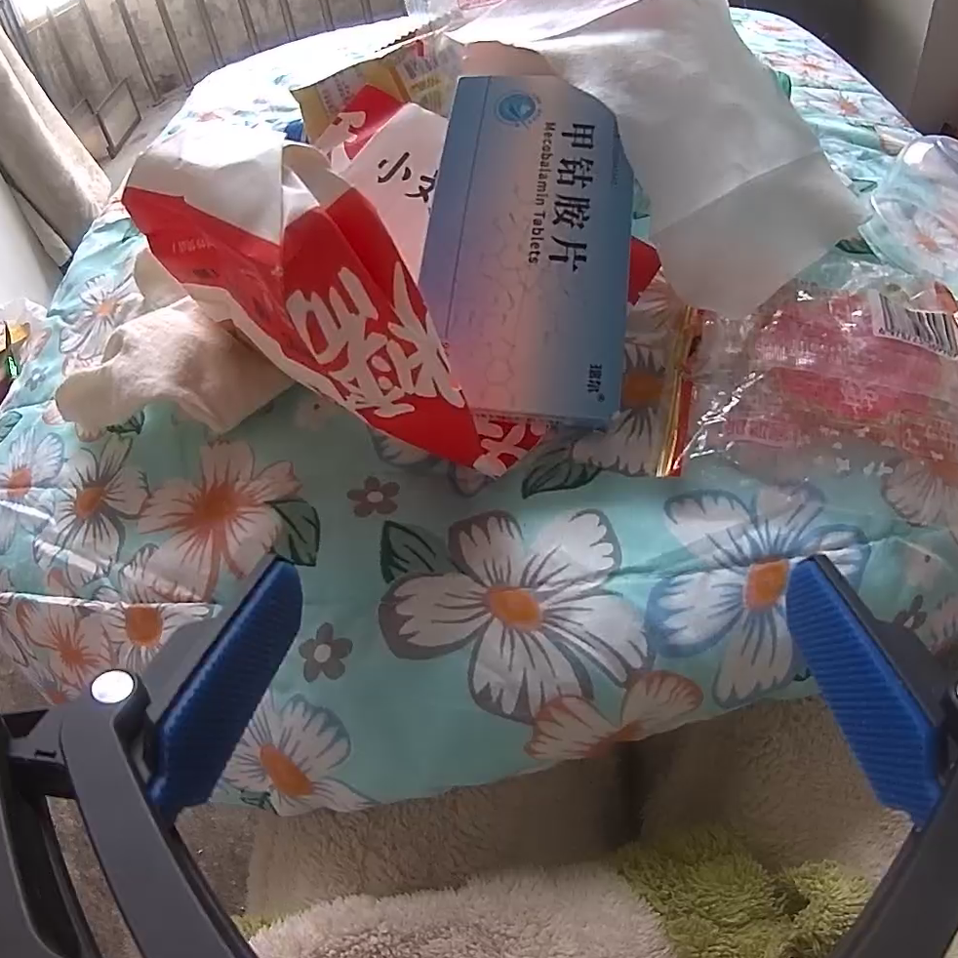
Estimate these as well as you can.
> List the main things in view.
A blue medicine box, red and white packaging, a white sheet, clear plastic wrapping, a beige cloth and a floral bed cover are in view, along with the gripper's jaws.
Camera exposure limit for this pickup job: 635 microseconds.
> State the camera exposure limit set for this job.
635 microseconds
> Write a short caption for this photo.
Gripper facing a cluttered bed
> What depth does the camera see the blue medicine box near <526, 252> at?
7.7 in
> How wide must the gripper open to fit around the blue medicine box near <526, 252>?
2.7 in
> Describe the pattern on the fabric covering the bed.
Large flowers on a turquoise background
> Which of the object near <340, 320> and the big white tissue sheet near <692, 114> is at the front, depth-wise?
the object near <340, 320>
